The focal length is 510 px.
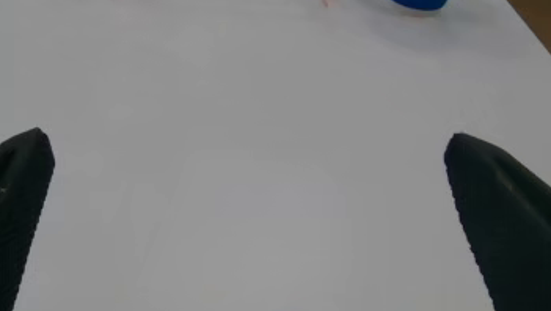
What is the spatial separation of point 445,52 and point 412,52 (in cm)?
3.1

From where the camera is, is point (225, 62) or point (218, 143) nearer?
point (218, 143)

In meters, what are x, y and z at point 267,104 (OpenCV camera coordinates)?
(-0.007, -0.037, 0.373)

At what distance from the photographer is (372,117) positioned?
0.38m

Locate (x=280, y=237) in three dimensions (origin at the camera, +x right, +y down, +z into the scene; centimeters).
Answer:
(0.2, 4.6, 28.6)

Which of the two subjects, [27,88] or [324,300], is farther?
[27,88]

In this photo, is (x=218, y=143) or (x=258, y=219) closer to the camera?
(x=258, y=219)

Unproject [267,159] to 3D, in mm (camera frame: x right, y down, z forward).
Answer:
(-6, 3, 331)

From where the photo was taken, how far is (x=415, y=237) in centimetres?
30.4

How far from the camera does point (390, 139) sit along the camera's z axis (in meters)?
0.37

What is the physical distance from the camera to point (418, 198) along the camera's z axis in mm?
328

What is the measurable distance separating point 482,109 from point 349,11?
0.520ft

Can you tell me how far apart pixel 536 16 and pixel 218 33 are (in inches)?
89.44

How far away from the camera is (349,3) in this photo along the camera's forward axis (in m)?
0.51

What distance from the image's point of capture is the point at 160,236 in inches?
10.69

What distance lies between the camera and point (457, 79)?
440mm

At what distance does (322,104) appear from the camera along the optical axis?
384mm

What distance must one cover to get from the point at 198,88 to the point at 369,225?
159 mm

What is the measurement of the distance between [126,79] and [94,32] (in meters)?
0.07

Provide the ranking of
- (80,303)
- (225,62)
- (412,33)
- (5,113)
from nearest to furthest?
(80,303) < (5,113) < (225,62) < (412,33)

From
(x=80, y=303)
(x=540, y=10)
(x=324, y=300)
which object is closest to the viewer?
(x=80, y=303)

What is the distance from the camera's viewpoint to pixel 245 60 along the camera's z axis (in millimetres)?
412

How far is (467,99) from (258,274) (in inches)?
9.55
